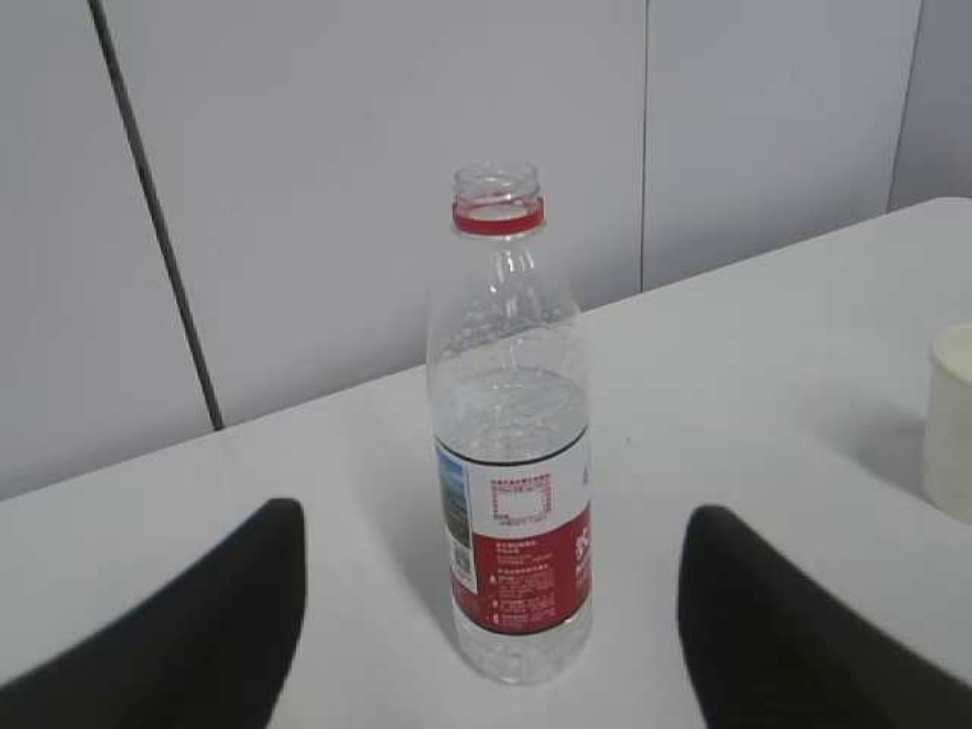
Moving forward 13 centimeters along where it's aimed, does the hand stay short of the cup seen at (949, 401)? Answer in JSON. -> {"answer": true}
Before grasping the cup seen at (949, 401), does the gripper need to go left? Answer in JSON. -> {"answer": false}
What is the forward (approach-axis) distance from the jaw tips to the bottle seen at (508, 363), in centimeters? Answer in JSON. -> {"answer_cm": 13.0}
